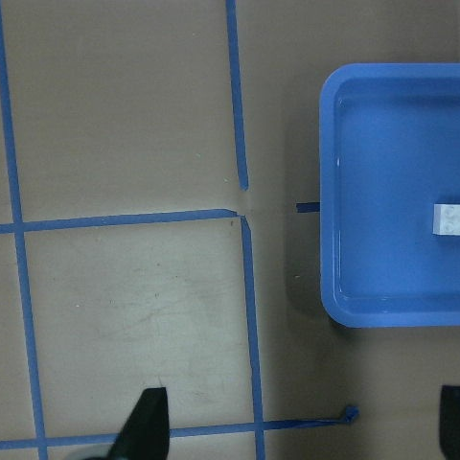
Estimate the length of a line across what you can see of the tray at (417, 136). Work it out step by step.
Actual size ≈ 26.4 cm
Edges: (448, 64), (448, 324)
Size in pixels = 324 − 64 = 260 px
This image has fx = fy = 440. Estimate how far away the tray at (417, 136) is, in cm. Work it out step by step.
Distance = focal length × actual size / size in pixels = 440 × 26.4 / 260 = 44.7 cm
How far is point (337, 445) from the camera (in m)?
0.50
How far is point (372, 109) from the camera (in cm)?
47.2
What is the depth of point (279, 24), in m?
0.47
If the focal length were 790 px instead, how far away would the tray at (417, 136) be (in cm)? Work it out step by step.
Distance = focal length × actual size / size in pixels = 790 × 26.4 / 260 = 80.2 cm
